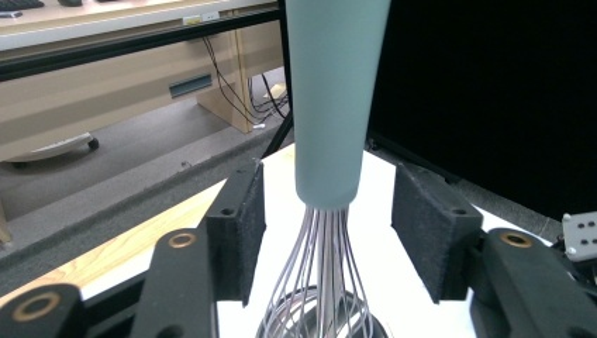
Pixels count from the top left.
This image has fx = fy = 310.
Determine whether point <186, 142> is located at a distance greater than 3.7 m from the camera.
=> Nope
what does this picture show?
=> a whisk with a pale green handle is held upright between two black gripper fingers, over a white surface in an office-like room.
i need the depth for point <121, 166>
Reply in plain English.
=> It's 1.60 m away.
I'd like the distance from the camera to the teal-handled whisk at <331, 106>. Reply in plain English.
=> The camera is 0.08 m from the teal-handled whisk at <331, 106>.
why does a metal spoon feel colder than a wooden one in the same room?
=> metal conducts heat away from your hand faster than wood does, so it feels colder even at the same temperature.
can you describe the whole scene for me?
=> a whisk stands handle-up between the dark fingers of a gripper, with its wires pointing down toward a white surface with a light wood edge. behind it there's grey carpet, a desk with a beige panel, and some loose black cables. a large black area fills the upper right.
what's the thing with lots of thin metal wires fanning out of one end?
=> it's a whisk.
